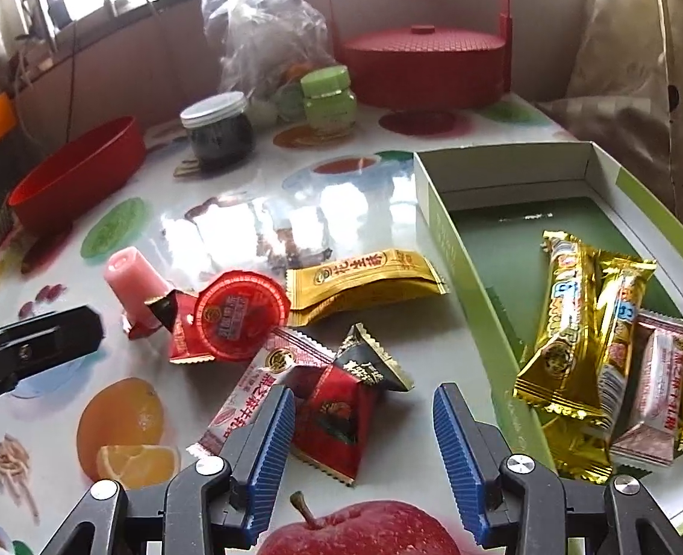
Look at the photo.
camera-to-point (335, 275) distance - 189 mm
camera-to-point (605, 59) distance - 453 mm
camera-to-point (497, 551) distance - 99 mm
camera-to-point (301, 384) distance - 152 mm
